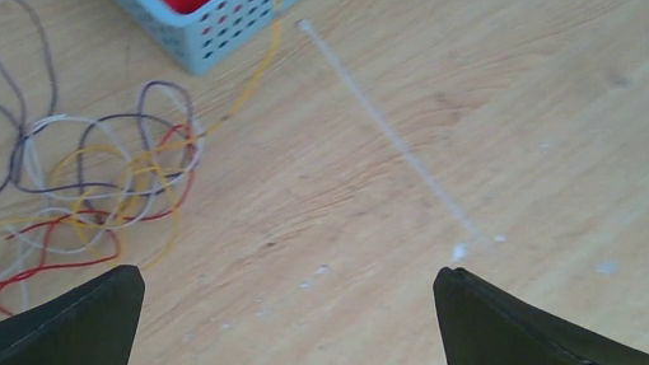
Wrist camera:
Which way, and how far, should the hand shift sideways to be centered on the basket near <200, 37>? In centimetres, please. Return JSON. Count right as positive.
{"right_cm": -5}
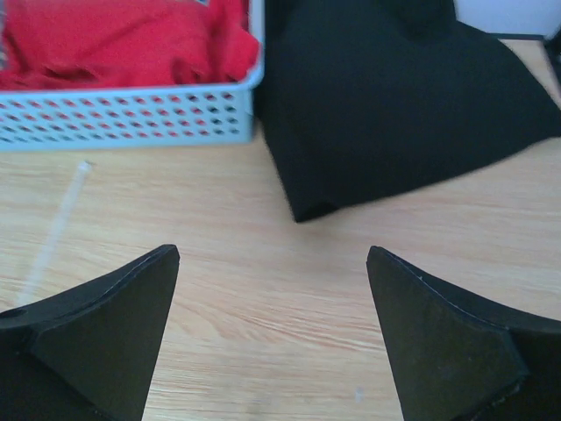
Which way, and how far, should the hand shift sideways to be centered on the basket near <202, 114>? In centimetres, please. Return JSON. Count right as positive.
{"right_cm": -7}
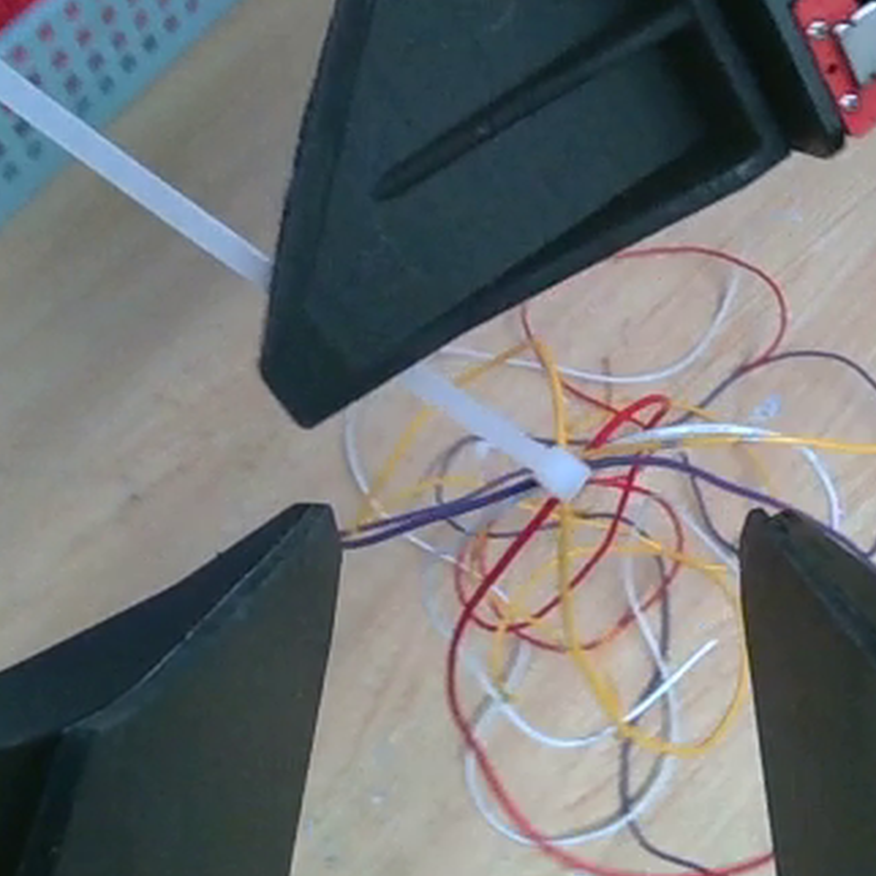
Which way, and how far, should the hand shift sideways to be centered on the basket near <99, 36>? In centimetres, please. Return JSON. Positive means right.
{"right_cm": -18}
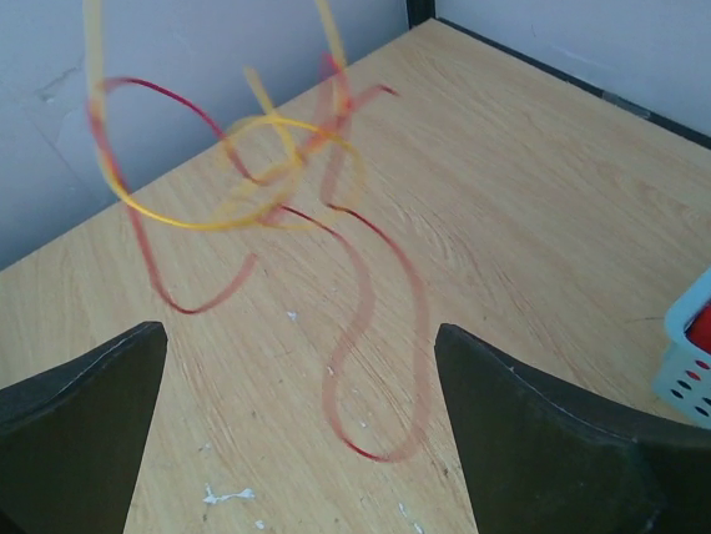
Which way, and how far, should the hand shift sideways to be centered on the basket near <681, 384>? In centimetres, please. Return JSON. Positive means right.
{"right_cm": 23}
